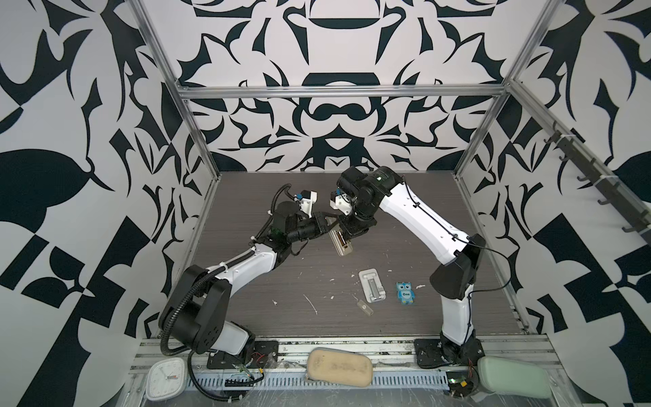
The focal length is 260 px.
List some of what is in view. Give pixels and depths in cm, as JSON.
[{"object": "remote battery cover", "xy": [361, 304], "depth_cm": 84.4}, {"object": "blue owl figurine", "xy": [405, 293], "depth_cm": 85.1}]
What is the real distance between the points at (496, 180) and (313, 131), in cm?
76.2
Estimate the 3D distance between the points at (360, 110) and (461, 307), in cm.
77.3
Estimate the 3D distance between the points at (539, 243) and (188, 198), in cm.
124.5
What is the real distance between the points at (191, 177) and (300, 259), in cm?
57.9
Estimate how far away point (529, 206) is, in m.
0.855
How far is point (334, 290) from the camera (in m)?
0.881
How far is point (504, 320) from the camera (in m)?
0.827
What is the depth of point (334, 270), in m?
0.920
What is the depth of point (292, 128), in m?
1.095
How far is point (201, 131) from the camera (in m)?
1.096
